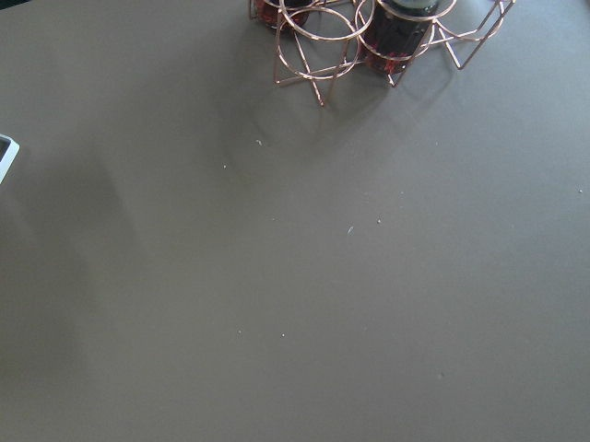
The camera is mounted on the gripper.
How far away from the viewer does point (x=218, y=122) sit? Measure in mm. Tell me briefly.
462 mm from the camera.

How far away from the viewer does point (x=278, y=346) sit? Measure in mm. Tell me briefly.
410 mm from the camera.

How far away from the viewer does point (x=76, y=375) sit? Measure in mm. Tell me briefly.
384 mm from the camera.

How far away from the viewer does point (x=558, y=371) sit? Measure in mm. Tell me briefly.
433 mm from the camera.

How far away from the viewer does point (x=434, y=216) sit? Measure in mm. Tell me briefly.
462 mm from the camera.

